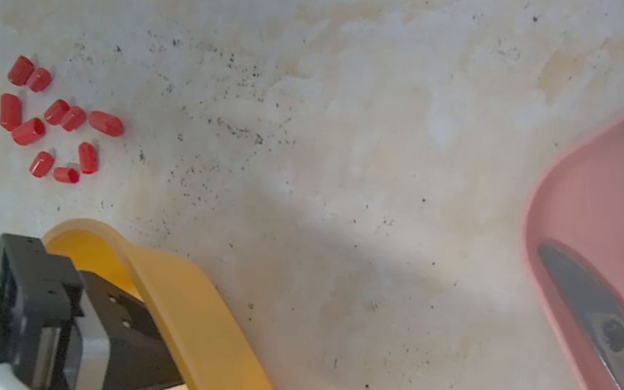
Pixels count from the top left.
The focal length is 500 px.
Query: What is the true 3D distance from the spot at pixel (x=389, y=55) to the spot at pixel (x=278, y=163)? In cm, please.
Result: roughly 7.7 centimeters
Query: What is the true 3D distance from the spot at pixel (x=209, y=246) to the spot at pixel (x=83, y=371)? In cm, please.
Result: roughly 12.4 centimeters
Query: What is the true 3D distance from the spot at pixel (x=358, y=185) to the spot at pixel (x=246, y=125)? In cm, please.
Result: roughly 8.1 centimeters
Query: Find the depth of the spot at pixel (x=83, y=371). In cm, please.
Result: roughly 17.9 centimeters
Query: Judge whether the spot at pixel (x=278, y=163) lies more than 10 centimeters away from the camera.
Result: yep
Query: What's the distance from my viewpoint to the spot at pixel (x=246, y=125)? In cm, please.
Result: roughly 29.8 centimeters
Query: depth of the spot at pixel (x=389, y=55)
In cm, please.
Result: roughly 25.5 centimeters
